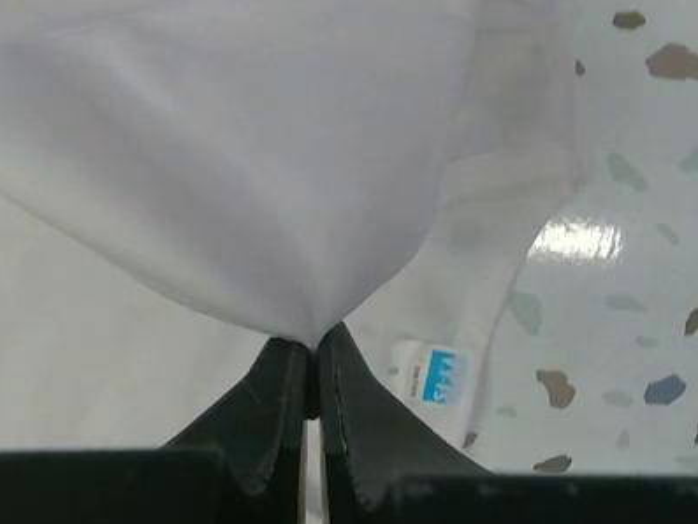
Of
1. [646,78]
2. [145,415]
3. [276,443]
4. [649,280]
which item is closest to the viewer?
[276,443]

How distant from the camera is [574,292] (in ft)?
0.87

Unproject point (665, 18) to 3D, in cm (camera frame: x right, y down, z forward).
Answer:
(10.5, -8.1, 23.1)

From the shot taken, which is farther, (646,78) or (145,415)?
(145,415)

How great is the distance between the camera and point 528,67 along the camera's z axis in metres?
0.24

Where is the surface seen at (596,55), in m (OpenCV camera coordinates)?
(0.084, -0.070, 0.237)

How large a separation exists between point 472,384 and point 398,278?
0.05 metres

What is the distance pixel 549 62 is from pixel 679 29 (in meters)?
0.04

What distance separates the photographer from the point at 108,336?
0.964ft

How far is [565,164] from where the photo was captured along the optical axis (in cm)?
25.0

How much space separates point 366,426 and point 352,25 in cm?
22.0

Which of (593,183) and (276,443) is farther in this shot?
(593,183)

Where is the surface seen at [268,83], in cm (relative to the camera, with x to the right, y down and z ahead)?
(-3.3, -7.3, 28.1)

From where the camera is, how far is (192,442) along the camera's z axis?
0.262 ft

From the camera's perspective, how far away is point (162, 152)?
0.942ft

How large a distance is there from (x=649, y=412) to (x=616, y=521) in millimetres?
273

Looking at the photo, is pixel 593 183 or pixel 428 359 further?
pixel 428 359

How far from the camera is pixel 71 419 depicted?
1.018 ft

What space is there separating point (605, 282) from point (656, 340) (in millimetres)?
31

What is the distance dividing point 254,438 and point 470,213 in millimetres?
191

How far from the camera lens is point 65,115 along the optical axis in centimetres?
29.8

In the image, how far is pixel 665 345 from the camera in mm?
269

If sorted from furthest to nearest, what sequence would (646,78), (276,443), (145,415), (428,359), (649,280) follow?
(145,415) → (428,359) → (649,280) → (646,78) → (276,443)
